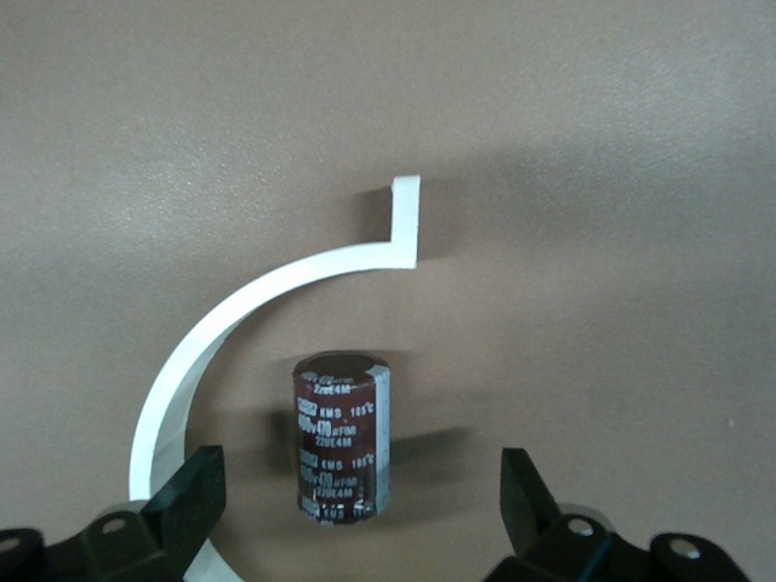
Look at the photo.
Would the white curved strip near (214, 344) get closer to the centre if the camera's view shifted right?

no

Would a gripper nudging the white curved strip near (214, 344) straight to the image's closest side edge push it right or left?

left

Turn the image a quarter turn anticlockwise: which of the white curved strip near (214, 344) or the brown electrolytic capacitor near (344, 437) is then nearer the left-hand edge?

the white curved strip

